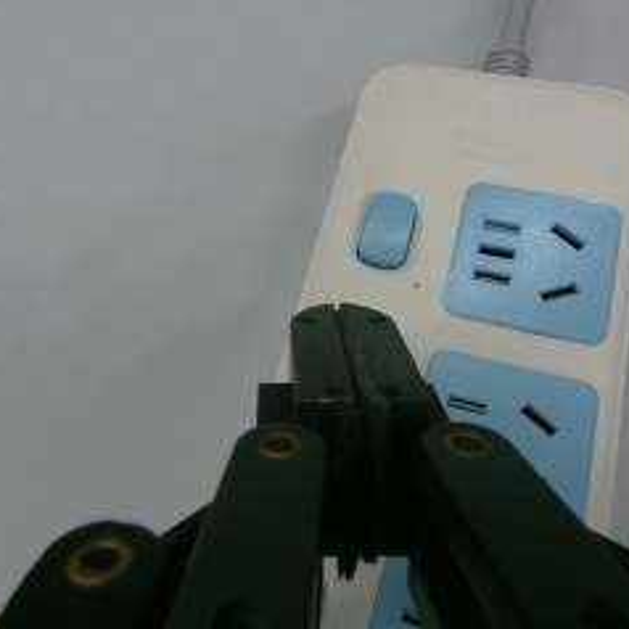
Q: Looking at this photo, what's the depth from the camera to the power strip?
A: 0.131 meters
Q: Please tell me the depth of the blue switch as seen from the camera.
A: 0.135 meters
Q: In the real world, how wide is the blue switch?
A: 0.012 meters
